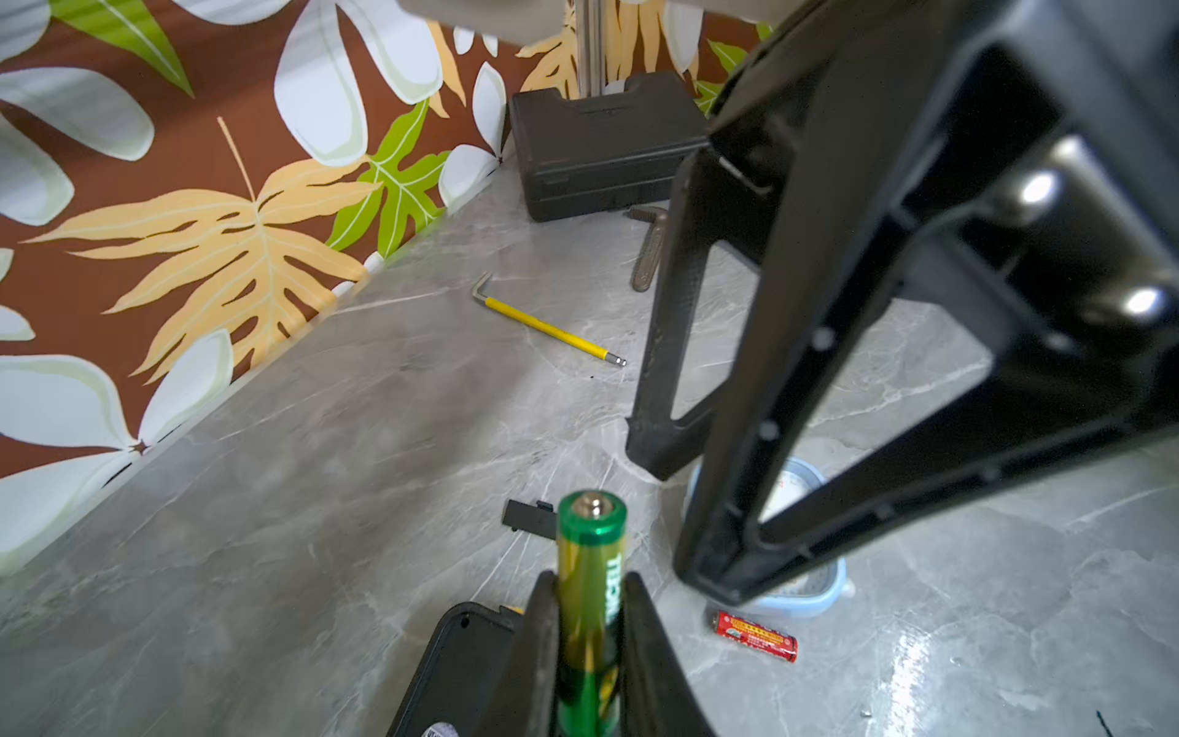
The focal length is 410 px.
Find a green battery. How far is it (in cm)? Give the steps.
Location: (591, 515)
Endpoints: (560, 612), (618, 614)
Apparent size = √((618 − 560)² + (614 − 612)²) = 58 px
Real size ≈ 1.1 cm
Distance from the camera = focal length × real size ÷ apparent size = 410 × 1.1 ÷ 58 = 7.8 cm
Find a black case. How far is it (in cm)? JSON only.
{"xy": [603, 149], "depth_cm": 46.8}
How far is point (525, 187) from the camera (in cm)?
46.7
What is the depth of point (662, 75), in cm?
56.1
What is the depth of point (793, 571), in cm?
7.1
